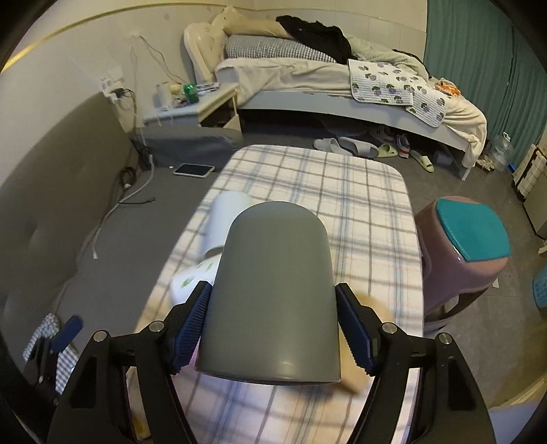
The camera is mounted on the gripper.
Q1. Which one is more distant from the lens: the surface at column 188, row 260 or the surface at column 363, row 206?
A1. The surface at column 363, row 206, by depth.

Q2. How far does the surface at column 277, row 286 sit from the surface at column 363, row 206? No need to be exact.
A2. I'd say 0.31 m.

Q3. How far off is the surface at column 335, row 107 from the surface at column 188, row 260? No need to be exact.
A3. The distance is about 1.23 m.

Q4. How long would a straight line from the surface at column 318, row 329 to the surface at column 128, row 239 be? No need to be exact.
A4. Looks like 0.70 m.

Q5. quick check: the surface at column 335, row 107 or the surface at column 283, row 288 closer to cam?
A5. The surface at column 283, row 288, by the look of it.

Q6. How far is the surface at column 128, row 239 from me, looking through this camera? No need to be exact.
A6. Somewhere near 0.58 m.

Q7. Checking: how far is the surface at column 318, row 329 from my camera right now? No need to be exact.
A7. 0.08 m or so.

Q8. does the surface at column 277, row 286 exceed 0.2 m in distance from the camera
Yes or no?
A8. no

